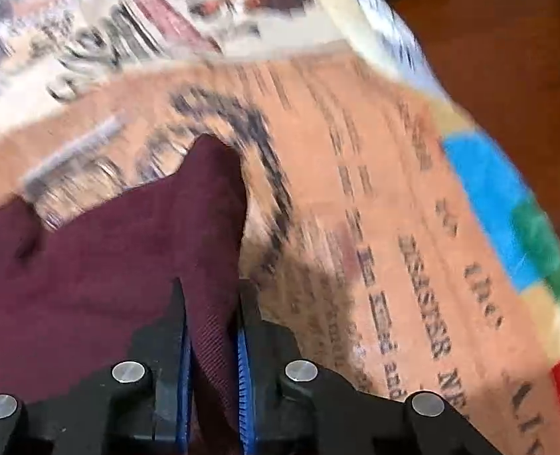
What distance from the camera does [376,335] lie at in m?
0.180

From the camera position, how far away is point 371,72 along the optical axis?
0.306 metres

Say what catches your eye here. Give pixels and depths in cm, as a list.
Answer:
- printed blanket (384, 177): 22.9 cm

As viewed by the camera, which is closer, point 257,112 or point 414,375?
point 414,375

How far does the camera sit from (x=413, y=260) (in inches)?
7.84

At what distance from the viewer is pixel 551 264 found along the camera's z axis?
19.6 centimetres

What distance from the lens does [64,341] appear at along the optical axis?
18.4cm

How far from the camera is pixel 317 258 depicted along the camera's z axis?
8.09 inches

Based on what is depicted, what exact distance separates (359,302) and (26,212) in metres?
0.231

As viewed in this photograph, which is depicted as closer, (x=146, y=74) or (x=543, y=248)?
(x=543, y=248)

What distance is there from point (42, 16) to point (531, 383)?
725 mm

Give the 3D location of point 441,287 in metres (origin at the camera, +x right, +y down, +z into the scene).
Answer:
(0.079, 0.030, 0.187)

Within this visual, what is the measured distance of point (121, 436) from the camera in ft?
0.209

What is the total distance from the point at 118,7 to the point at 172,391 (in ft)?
1.848

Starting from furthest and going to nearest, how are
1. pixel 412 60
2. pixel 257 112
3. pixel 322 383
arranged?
pixel 412 60 → pixel 257 112 → pixel 322 383

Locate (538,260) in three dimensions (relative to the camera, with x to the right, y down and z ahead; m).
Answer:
(0.145, 0.021, 0.195)

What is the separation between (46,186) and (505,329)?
311 mm

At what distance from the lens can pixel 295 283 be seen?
19.8cm
